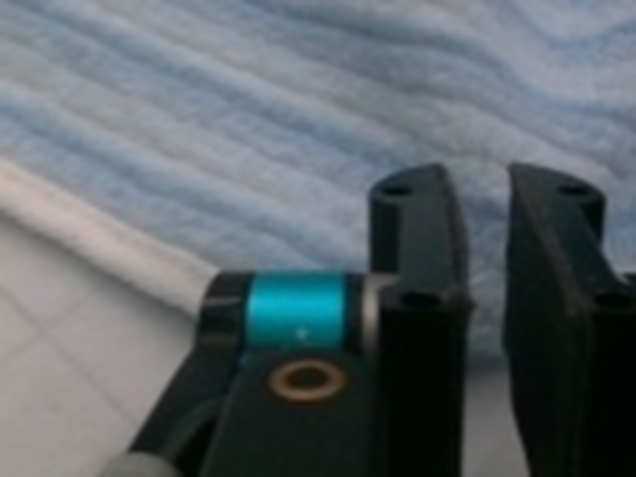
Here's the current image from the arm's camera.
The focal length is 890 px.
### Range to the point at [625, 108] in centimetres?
13.6cm.

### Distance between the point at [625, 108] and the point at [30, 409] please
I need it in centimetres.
9.8cm.

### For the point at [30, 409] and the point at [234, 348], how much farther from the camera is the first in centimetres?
4.0cm.

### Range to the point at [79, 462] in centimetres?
11.9cm.

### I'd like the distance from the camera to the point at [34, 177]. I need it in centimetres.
14.5cm.

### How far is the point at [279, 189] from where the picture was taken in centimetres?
13.7cm.

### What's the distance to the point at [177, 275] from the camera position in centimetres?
13.4cm.

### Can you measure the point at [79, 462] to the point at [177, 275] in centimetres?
3.0cm.

